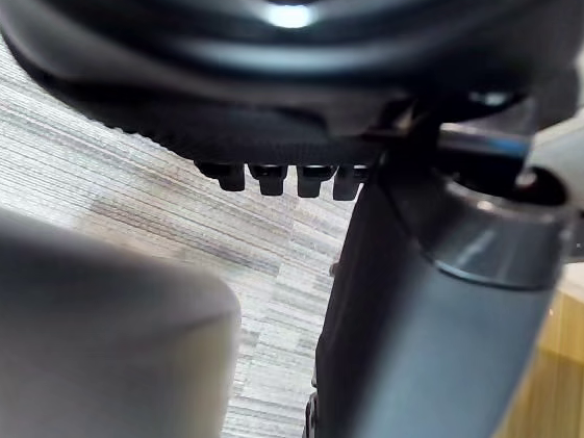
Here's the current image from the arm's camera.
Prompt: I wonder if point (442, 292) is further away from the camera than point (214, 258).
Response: no

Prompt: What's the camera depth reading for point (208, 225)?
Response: ~477 millimeters

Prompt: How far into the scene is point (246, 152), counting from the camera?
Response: ~64 millimeters

